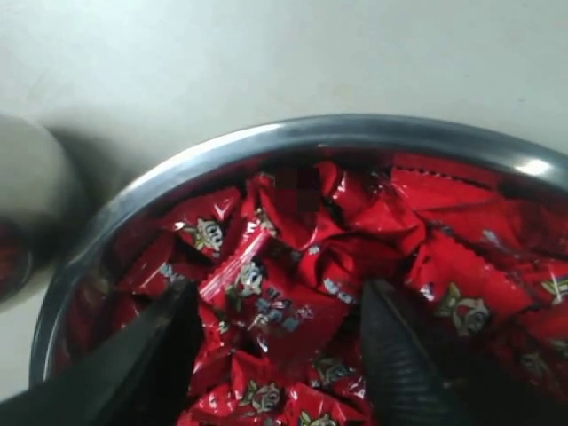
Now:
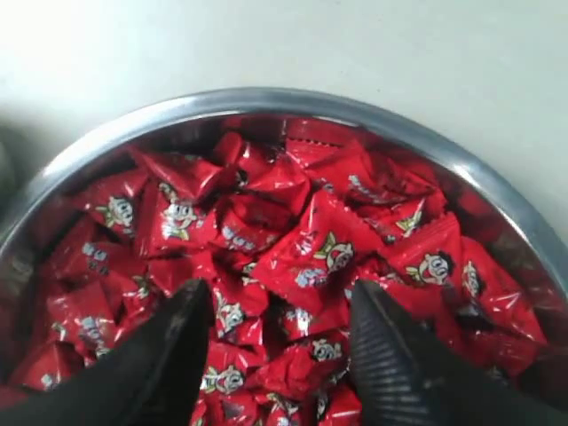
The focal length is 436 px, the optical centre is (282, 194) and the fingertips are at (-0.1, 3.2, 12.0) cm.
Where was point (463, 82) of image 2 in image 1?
out of view
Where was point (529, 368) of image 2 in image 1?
out of view
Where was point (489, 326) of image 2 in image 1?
out of view
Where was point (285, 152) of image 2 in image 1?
[389, 181]
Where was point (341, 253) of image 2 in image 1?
[471, 310]
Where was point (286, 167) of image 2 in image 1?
[392, 203]
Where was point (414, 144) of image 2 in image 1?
out of view
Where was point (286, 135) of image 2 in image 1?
[392, 164]
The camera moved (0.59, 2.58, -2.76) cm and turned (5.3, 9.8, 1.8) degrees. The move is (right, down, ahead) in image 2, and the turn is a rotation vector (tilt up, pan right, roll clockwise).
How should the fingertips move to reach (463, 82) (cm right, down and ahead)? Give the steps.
In image 1: out of view, so can't triangulate
Depth ≈ 16.4 cm
Right of the camera = (x - centre x) × depth / focal length = (463 - 282) × 16.4 / 436 = 6.8 cm
Down from the camera = (y - centre y) × depth / focal length = (82 - 194) × 16.4 / 436 = -4.2 cm
From the fingertips = (right, down, depth) - fingertips = (6.8, -4.2, 16.4) - (-0.1, 3.2, 12.0) = (6.9, -7.4, 4.4) cm
Between the fingers? no
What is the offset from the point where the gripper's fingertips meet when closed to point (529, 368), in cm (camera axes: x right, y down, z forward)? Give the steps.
In image 1: out of view, so can't triangulate
Depth ≈ 15.2 cm
Right of the camera = (x - centre x) × depth / focal length = (529 - 282) × 15.2 / 436 = 8.6 cm
Down from the camera = (y - centre y) × depth / focal length = (368 - 194) × 15.2 / 436 = 6.1 cm
From the fingertips = (right, down, depth) - fingertips = (8.6, 6.1, 15.2) - (-0.1, 3.2, 12.0) = (8.7, 2.9, 3.2) cm
Between the fingers? no
